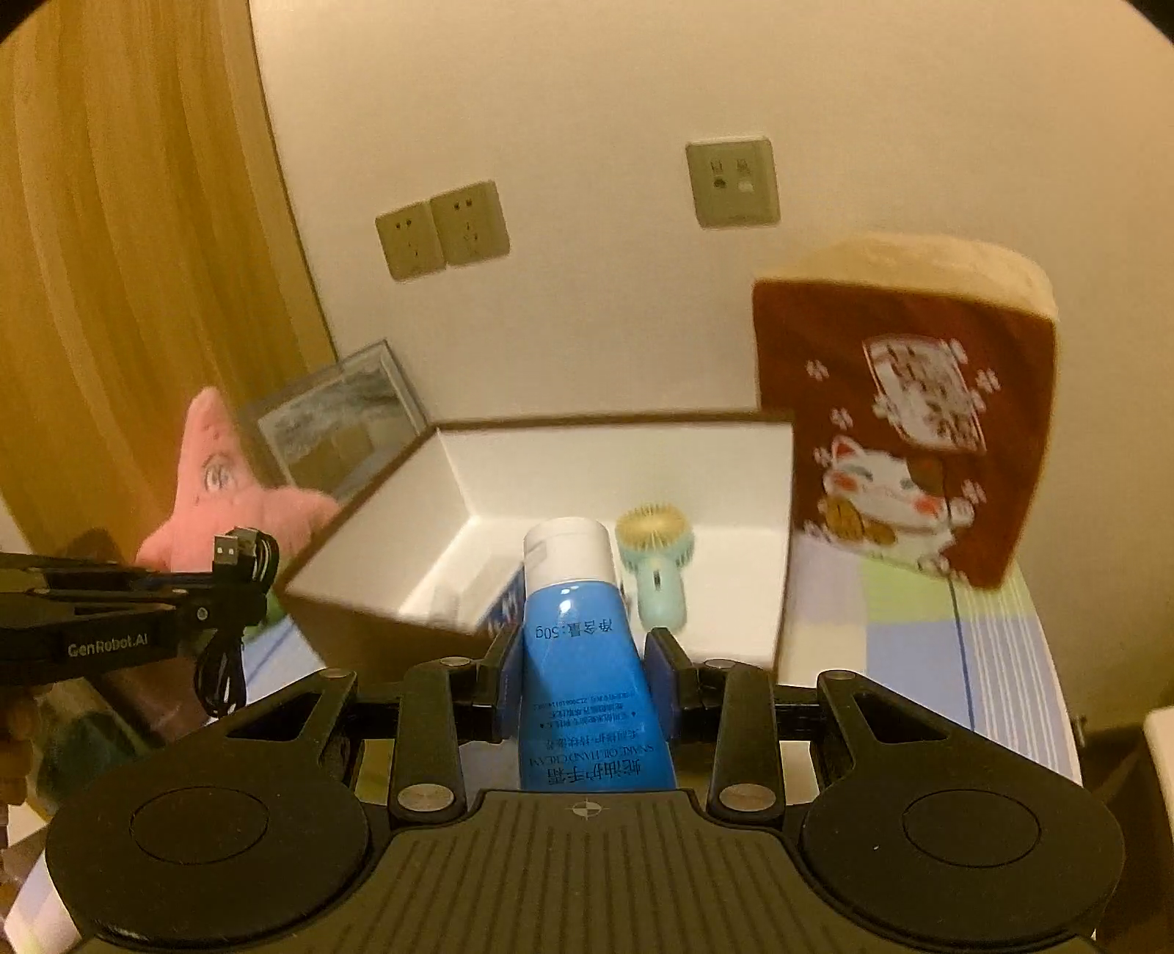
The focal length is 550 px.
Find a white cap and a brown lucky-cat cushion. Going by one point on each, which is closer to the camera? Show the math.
White cap: pixel (569, 548), depth ≈ 14.4 cm
Brown lucky-cat cushion: pixel (910, 352), depth ≈ 30.6 cm
Comparison: 14.4 < 30.6
Answer: white cap
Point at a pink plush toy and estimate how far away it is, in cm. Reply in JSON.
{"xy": [218, 492], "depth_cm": 45.6}
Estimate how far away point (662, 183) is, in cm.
48.2
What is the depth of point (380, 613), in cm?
29.9
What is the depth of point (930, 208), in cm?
40.5
